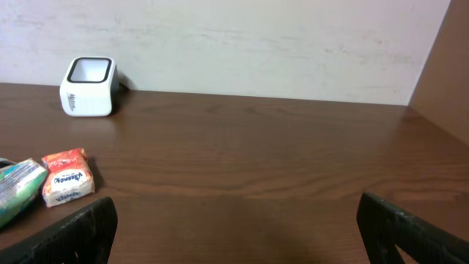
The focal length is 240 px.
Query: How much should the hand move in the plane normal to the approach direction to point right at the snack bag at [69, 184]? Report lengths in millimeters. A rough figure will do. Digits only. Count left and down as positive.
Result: 194, 102
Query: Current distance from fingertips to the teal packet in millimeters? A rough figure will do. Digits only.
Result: 282
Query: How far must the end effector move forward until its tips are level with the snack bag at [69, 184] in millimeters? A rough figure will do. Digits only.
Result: 154
